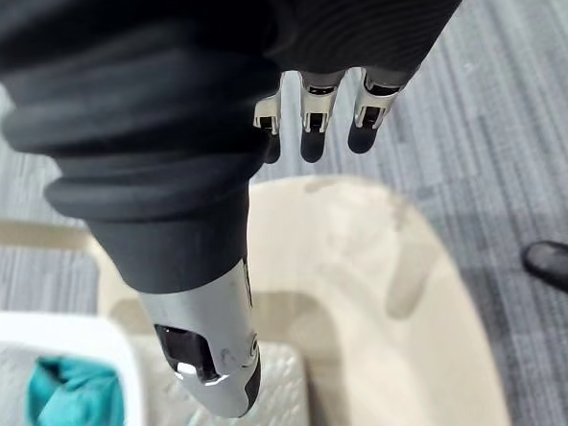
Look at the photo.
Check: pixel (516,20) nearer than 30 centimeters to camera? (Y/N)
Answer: N
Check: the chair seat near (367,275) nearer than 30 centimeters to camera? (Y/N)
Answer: Y
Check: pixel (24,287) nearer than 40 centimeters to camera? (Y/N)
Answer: N
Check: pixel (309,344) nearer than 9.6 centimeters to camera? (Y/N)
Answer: N
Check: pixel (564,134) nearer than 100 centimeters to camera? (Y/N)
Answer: Y
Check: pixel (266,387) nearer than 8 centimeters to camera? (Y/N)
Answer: N
